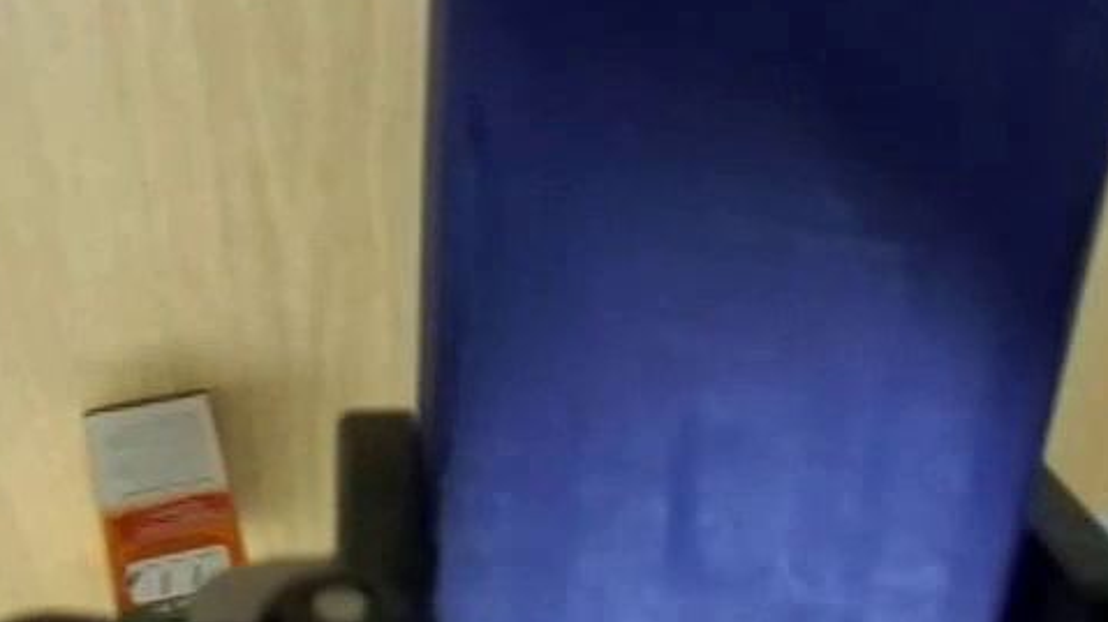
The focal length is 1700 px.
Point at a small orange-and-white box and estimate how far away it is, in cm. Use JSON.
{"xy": [170, 521], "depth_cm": 61.1}
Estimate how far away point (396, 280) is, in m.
0.67
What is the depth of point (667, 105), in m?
0.13
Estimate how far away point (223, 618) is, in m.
0.13
